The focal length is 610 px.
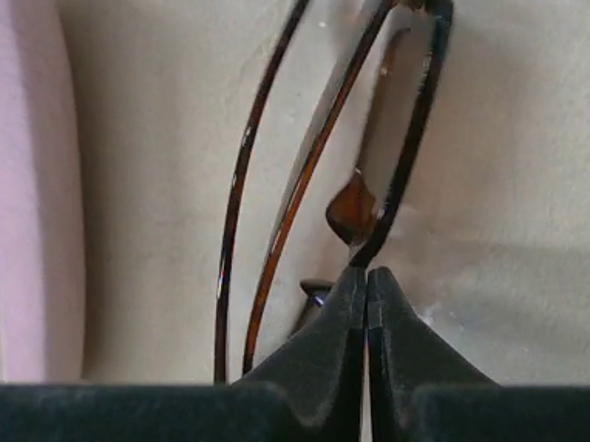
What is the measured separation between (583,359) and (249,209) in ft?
0.358

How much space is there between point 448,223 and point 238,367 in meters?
0.090

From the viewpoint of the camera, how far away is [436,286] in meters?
0.174

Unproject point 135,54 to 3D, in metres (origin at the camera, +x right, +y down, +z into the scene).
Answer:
(-0.052, -0.054, 0.206)

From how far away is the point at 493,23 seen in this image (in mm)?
153

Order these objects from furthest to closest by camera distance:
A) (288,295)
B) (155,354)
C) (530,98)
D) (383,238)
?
(155,354) → (288,295) → (383,238) → (530,98)

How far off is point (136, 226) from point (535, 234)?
0.134 meters

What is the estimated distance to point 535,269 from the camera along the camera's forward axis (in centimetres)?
16.0

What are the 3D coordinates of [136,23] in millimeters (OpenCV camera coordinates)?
(-51, -64, 203)

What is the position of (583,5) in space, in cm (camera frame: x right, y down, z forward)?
(7.2, -5.4, 14.3)

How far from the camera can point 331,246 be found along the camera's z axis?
18.7 centimetres

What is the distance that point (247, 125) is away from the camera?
192mm

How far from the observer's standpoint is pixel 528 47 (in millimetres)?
150

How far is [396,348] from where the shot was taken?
0.092 metres

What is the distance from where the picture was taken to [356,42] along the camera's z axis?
0.555ft

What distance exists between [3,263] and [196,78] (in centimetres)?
7.7

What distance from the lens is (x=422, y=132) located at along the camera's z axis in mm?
166

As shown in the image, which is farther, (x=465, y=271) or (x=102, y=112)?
(x=102, y=112)

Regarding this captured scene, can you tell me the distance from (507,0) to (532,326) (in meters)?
0.089

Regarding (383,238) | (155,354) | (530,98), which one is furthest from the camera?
(155,354)

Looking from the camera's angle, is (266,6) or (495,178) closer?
(495,178)

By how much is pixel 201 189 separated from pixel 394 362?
129 millimetres

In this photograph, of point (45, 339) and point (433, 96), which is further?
point (45, 339)
